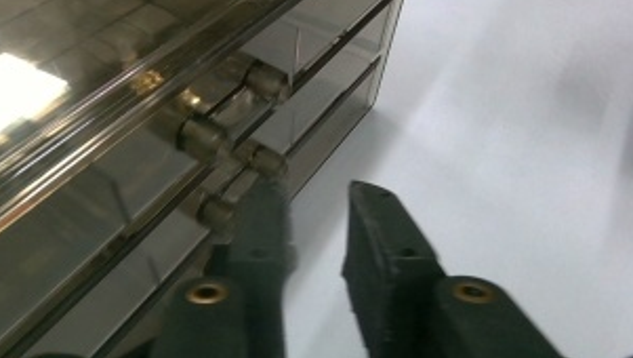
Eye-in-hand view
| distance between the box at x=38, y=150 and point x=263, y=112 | 3 in |
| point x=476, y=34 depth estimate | 12 in |
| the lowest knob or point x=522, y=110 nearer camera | The lowest knob |
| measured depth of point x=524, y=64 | 11 in |
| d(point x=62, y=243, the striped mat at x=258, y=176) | Not visible |
